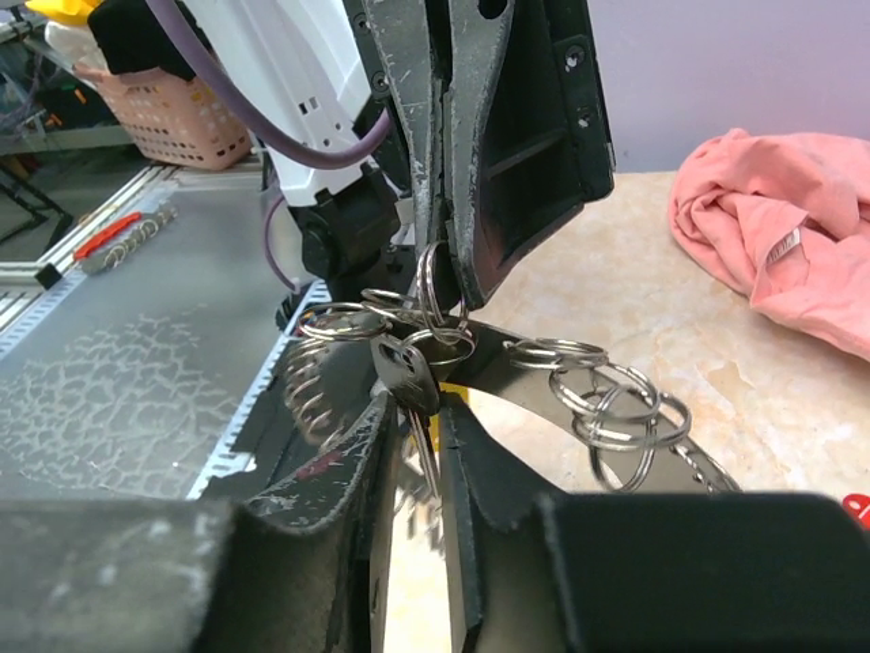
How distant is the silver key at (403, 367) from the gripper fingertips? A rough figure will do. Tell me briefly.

The gap from the gripper tips to the silver key at (403, 367) is around 2 cm.

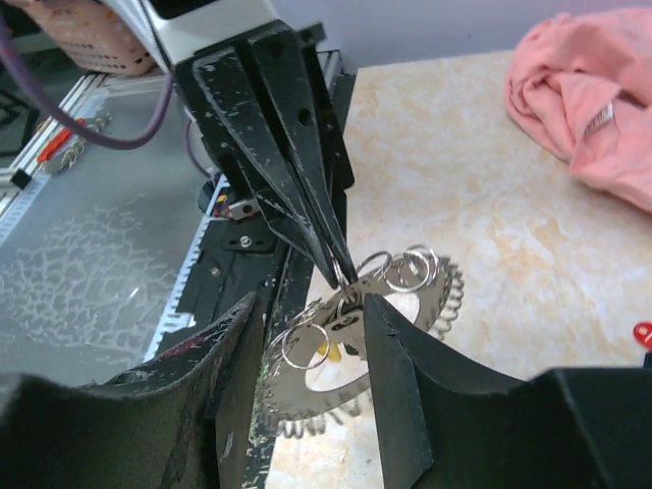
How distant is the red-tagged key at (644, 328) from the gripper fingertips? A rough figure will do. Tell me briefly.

The gap from the gripper tips to the red-tagged key at (644, 328) is around 33 cm.

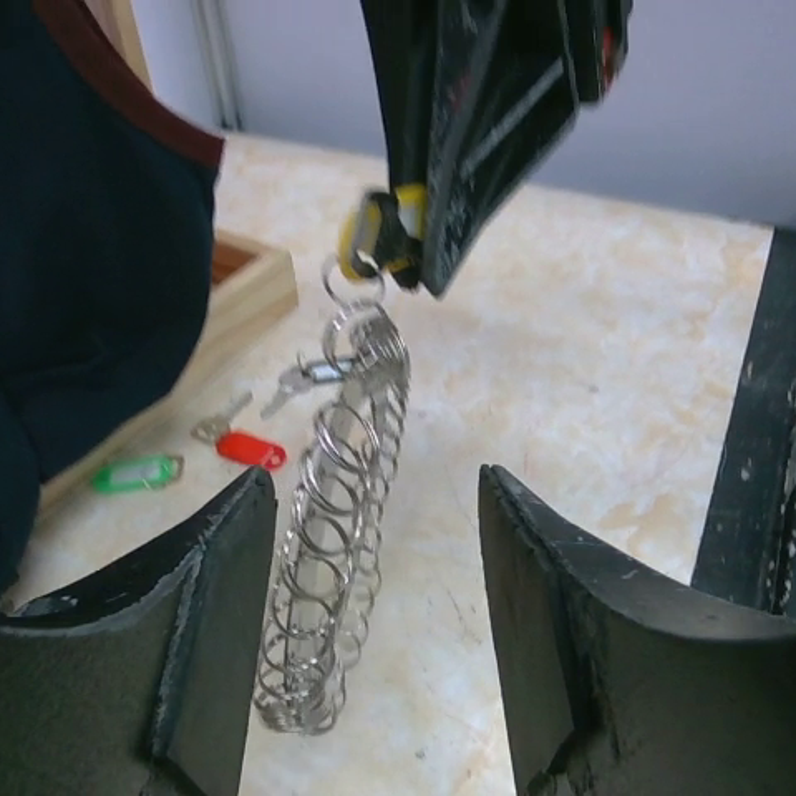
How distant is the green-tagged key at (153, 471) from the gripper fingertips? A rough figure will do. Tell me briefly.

The gap from the gripper tips to the green-tagged key at (153, 471) is around 29 cm.

